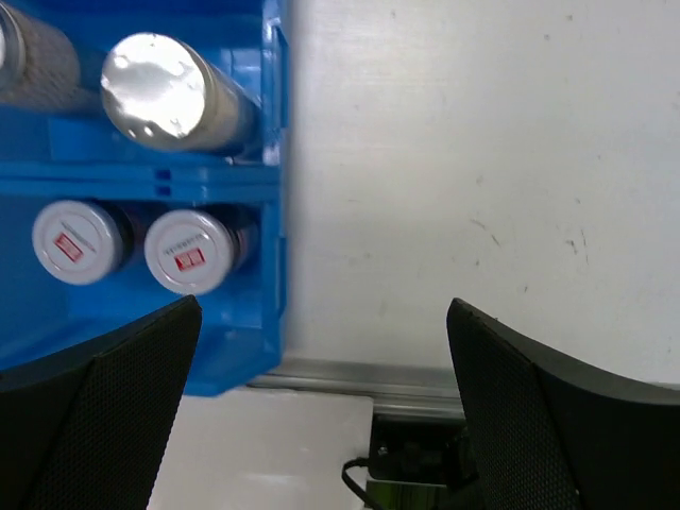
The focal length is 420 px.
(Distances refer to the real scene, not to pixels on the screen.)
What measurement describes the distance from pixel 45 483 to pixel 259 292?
32.4 cm

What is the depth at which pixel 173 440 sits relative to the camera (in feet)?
1.419

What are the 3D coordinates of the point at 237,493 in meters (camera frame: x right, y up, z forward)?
(-0.110, -0.248, 0.440)

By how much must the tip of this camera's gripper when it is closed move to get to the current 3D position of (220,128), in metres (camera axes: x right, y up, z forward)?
(-0.068, 0.099, 0.107)

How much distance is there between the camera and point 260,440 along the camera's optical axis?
42.6 cm

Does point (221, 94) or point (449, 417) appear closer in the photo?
point (221, 94)

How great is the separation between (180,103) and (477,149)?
24.8 cm

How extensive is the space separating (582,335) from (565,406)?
0.370 metres

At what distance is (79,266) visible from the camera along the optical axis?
11.72 inches

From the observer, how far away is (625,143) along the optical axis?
351mm

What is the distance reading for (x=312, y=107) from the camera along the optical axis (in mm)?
362

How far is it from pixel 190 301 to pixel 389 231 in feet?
0.843

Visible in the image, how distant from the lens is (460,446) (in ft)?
1.260

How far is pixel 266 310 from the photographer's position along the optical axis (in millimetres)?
345

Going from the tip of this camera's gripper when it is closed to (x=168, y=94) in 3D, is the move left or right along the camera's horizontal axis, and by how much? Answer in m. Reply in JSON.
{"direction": "left", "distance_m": 0.085}

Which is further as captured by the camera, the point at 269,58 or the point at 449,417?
the point at 449,417

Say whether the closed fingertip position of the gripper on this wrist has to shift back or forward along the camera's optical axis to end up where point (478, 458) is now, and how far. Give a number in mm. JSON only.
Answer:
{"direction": "back", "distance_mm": 33}

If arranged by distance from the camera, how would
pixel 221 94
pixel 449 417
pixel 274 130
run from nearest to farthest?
1. pixel 221 94
2. pixel 274 130
3. pixel 449 417

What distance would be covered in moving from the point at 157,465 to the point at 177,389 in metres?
0.022

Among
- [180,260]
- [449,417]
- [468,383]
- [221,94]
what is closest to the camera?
[468,383]

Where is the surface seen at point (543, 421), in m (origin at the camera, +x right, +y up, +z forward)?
(0.039, -0.031, 0.079)

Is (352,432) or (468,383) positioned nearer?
(468,383)

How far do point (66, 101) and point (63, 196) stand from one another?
0.210ft

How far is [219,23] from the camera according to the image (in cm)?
34.9

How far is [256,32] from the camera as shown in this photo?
34.9cm

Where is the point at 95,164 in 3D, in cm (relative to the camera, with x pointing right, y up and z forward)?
(-16.2, 6.4, 27.2)

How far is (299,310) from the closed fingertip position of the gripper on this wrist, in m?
0.255
